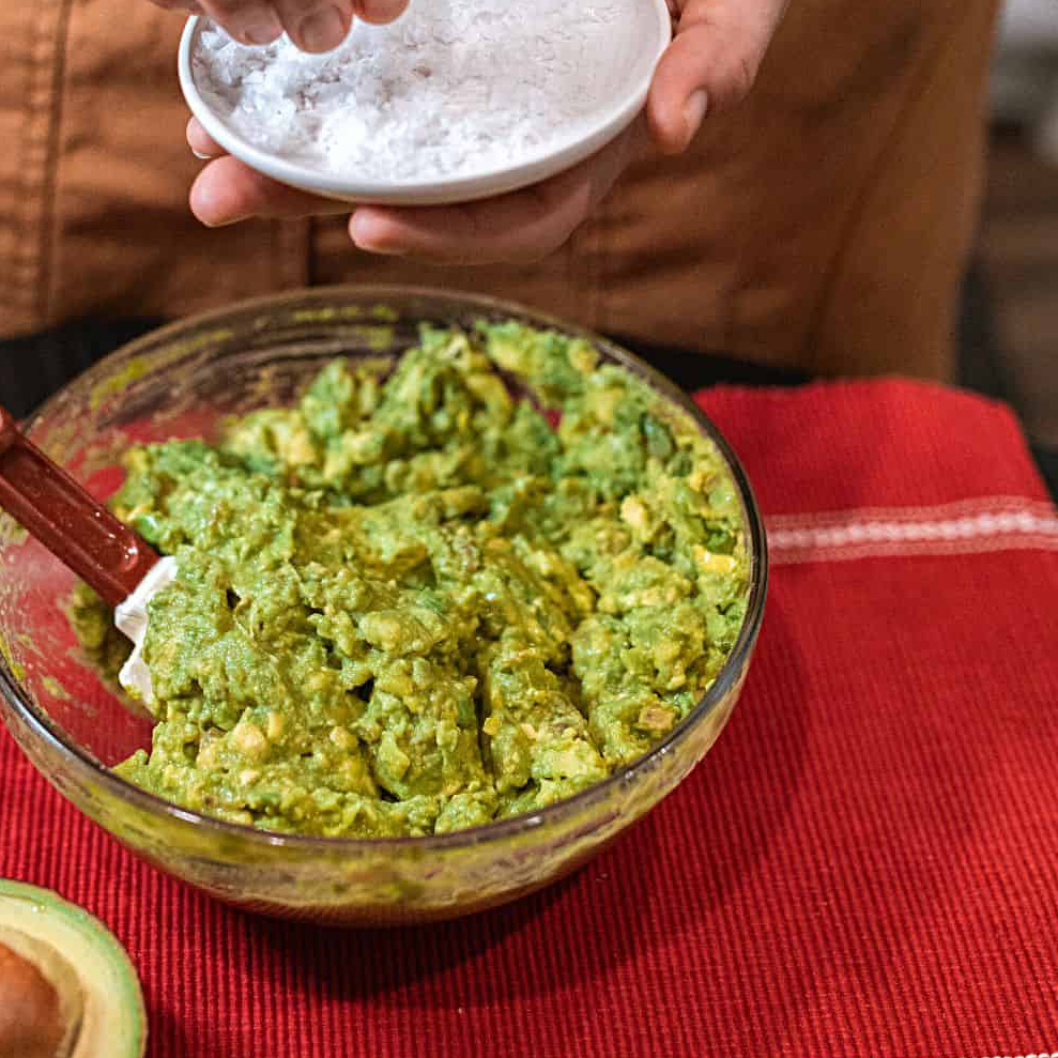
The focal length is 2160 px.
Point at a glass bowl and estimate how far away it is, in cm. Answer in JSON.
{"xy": [113, 724], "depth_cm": 60.4}
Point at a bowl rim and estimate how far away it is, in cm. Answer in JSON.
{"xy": [380, 842], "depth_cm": 50.9}
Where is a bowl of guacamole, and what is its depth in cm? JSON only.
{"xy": [378, 602], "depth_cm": 57.7}
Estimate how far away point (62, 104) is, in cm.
76.2
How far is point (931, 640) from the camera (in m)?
0.661
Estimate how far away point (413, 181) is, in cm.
54.1
